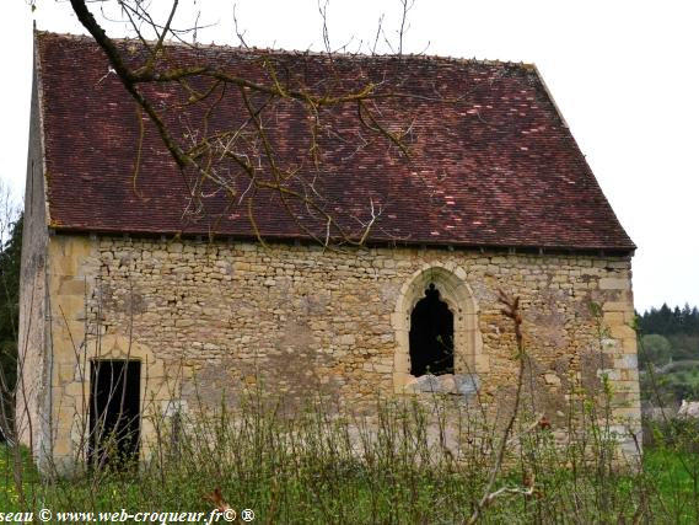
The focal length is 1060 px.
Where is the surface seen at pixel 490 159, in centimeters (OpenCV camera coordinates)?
(220, -160, 1643)

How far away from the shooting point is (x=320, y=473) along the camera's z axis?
724 cm

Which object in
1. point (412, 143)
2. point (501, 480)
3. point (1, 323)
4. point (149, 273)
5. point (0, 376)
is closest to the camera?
point (0, 376)

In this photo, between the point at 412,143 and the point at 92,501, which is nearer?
the point at 92,501

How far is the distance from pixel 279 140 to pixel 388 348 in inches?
144

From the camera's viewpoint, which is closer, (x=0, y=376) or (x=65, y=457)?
(x=0, y=376)

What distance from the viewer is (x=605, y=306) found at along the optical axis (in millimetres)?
15162

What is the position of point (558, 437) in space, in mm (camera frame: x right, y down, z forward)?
(2971, 2482, 15046)

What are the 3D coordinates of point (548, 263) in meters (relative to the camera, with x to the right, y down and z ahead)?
(2.86, 0.02, 15.18)

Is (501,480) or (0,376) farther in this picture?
(501,480)

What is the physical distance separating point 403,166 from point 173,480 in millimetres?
9777

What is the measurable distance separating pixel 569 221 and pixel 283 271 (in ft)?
14.3

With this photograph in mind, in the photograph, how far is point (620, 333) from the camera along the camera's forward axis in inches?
599

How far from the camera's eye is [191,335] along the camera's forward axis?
551 inches

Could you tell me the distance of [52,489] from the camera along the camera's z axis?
5.57 metres

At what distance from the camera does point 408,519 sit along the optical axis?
659cm

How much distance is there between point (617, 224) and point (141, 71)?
1148cm

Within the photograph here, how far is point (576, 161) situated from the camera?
16.7 meters

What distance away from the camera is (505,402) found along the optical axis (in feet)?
49.0

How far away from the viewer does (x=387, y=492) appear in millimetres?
6850

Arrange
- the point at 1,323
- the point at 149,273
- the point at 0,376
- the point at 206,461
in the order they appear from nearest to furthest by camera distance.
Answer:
the point at 0,376 < the point at 206,461 < the point at 149,273 < the point at 1,323

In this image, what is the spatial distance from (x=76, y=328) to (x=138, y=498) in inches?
290

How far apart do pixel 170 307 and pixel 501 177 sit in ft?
18.2
